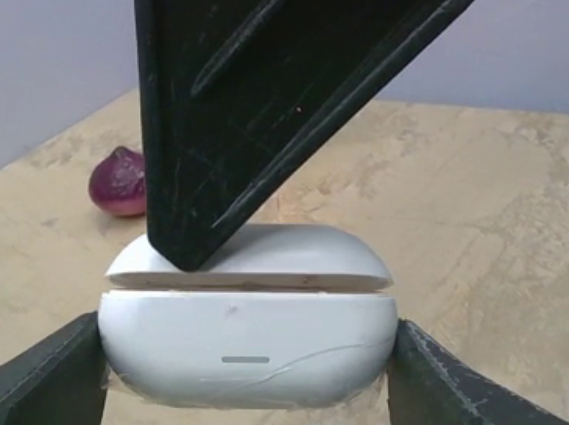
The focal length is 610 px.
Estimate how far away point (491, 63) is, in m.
0.683
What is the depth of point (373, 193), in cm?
56.1
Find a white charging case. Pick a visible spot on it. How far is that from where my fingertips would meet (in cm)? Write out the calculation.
Where the fingertips would meet: pixel (247, 340), depth ≈ 14.8 cm
White charging case: pixel (282, 324), depth ≈ 12.8 cm
Ahead = object depth − fingertip depth = 12.8 − 14.8 = -2.0 cm
Right of the fingertips ≈ 0.9 cm
Down from the fingertips ≈ -0.7 cm
Total distance = √(ahead² + right² + down²) = √((-2.0)² + 0.9² + (-0.7)²) = 2.3 cm
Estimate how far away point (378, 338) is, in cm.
12.9
